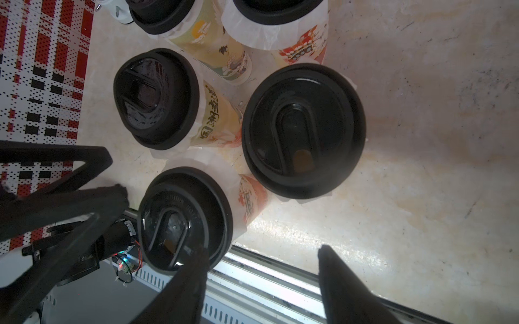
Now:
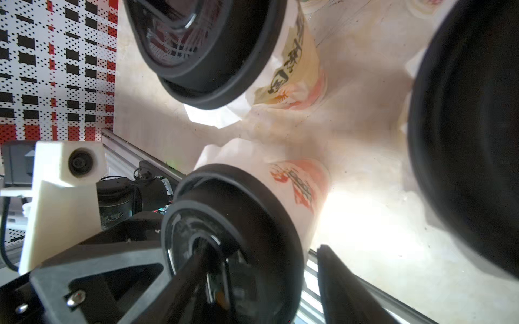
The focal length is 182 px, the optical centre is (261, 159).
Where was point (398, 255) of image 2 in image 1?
[319, 242]
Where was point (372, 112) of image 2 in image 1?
hidden
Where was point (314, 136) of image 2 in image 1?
hidden
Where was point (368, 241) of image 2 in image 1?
[299, 237]
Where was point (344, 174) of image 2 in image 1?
hidden
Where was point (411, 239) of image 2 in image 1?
[323, 228]
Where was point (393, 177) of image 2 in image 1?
hidden
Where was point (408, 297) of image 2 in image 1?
hidden
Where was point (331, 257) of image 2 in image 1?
on the gripper
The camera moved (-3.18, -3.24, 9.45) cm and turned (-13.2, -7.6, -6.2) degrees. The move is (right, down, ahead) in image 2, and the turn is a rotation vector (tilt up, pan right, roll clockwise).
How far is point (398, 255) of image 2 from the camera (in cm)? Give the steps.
Same point in image 1: (319, 242)
Lens distortion: small, but non-square pixels can throw off triangulation
Depth by eye ≈ 20.2 cm
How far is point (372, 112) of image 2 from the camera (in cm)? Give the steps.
Same point in image 1: hidden, so can't triangulate
Depth by eye ≈ 19.7 cm
